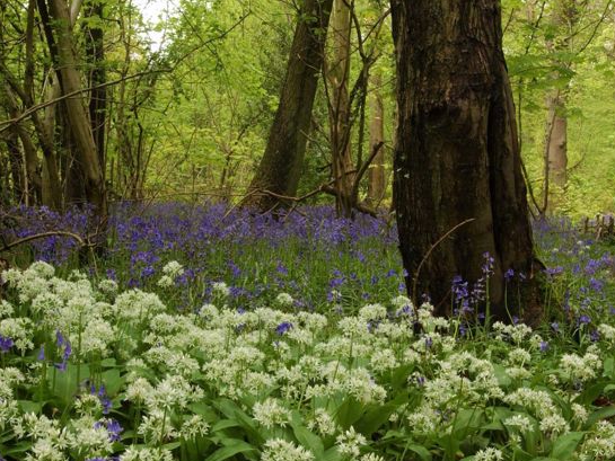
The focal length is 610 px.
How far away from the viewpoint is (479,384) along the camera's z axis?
2.57 m

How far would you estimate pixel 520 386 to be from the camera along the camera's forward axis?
312 cm

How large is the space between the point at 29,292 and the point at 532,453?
8.12 feet

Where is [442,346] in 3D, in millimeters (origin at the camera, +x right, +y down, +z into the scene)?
(742, 636, 3298)

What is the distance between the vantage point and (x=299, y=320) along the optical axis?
341 centimetres

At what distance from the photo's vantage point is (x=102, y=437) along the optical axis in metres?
1.65

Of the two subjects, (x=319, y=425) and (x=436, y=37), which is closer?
(x=319, y=425)

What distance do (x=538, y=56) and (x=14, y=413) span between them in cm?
661

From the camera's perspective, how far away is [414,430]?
99.4 inches

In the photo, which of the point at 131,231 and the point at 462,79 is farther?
the point at 131,231

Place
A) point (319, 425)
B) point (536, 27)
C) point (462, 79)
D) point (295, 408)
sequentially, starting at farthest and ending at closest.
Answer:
point (536, 27) > point (462, 79) > point (295, 408) > point (319, 425)

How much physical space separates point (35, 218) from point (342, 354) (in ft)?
13.8

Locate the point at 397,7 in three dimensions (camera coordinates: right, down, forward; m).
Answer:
(0.67, -1.66, 4.52)

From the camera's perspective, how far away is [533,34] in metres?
8.81

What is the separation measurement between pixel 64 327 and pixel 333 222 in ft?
17.9

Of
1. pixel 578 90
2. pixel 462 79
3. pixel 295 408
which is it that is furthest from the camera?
pixel 578 90

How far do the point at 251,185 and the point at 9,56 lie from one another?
14.2ft

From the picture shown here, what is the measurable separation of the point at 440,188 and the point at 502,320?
110 cm

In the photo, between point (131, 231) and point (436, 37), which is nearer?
point (436, 37)

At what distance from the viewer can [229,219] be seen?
8.14 meters

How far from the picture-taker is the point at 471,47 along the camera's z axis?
428 centimetres

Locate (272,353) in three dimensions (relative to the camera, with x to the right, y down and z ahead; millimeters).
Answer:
(-183, 651, 3217)

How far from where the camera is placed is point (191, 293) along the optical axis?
4491 mm
